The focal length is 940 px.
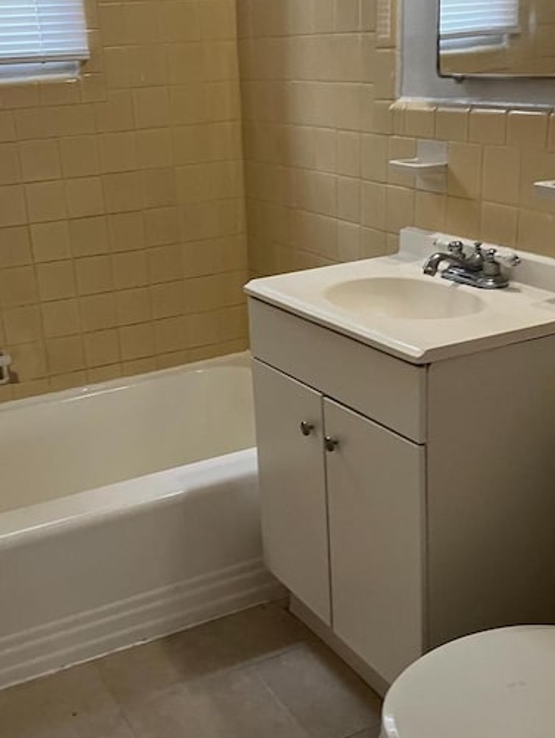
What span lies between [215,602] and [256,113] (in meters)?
1.44

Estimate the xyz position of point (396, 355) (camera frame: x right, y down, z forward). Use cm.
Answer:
(20, -2, 159)

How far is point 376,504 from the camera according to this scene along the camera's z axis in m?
1.75

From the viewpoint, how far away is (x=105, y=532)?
7.04 feet

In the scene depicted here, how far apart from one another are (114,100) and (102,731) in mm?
1709

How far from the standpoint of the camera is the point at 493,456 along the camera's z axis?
1.67 m

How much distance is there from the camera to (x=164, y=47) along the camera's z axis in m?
2.73

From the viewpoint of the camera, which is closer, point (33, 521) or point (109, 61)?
point (33, 521)

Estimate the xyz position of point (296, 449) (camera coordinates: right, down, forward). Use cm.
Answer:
(4, 17, 198)

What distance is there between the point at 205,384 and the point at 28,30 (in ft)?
3.82

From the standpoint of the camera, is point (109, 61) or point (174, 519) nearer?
point (174, 519)

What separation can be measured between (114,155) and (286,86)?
54 cm

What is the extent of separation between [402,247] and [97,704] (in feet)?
4.11

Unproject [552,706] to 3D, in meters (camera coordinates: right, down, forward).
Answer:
(0.39, 0.48, 1.34)

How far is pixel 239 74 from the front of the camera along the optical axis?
286 cm

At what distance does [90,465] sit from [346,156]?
3.94 feet

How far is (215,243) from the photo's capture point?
9.77 feet

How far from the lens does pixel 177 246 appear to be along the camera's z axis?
2.91 m

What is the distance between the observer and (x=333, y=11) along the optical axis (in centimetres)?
236

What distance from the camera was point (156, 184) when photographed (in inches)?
111

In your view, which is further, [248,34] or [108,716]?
[248,34]
